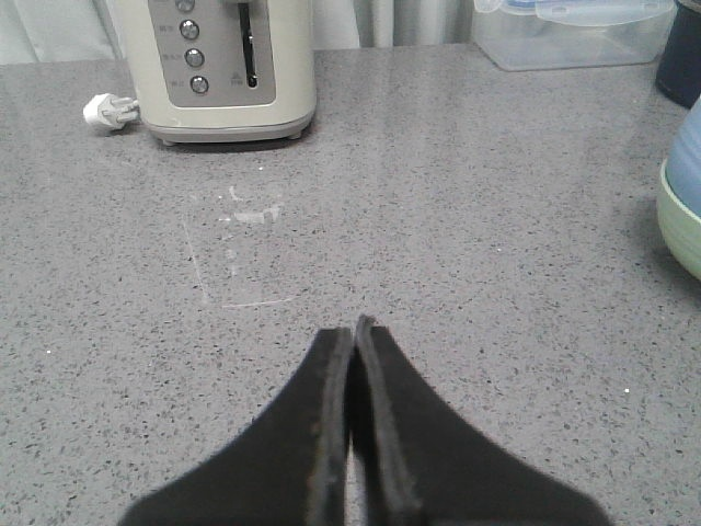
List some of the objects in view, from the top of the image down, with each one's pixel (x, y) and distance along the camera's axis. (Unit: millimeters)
cream toaster: [202, 70]; 412 mm
white power plug: [106, 112]; 472 mm
green bowl: [680, 229]; 304 mm
clear plastic container: [239, 233]; 373 mm

